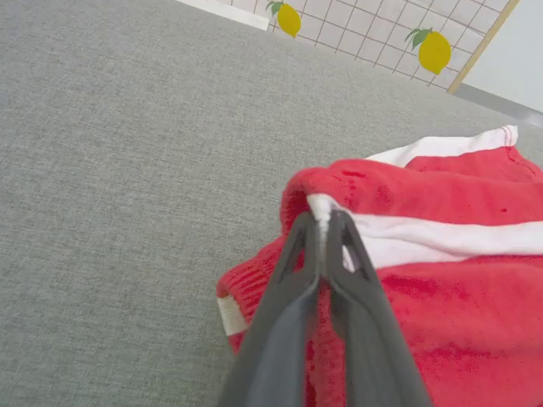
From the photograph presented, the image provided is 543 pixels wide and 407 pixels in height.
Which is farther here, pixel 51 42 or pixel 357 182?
pixel 51 42

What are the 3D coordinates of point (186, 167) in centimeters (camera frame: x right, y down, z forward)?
(-4.6, -2.0, 21.3)

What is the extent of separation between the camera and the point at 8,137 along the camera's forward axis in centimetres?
20.0

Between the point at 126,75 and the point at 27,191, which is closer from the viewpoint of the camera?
the point at 27,191

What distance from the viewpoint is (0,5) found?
0.269 metres

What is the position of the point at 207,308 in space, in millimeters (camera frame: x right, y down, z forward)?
(-27, 45, 170)

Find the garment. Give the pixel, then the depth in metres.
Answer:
[515, 304], 0.134 metres

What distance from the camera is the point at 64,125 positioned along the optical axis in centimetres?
21.2

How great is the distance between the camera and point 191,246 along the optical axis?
7.29 inches

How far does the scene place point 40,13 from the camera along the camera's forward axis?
272mm

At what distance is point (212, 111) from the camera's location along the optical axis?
246mm

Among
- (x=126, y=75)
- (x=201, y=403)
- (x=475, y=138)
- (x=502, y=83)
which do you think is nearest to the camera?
(x=201, y=403)

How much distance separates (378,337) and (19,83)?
24.2 cm

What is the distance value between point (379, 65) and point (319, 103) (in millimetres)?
662

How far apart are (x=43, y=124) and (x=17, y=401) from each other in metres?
0.135

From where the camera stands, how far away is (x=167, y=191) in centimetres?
20.1

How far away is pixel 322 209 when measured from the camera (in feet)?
0.345

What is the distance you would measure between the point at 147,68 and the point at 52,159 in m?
0.095

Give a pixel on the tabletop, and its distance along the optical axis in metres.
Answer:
(3, 203), 0.177 metres
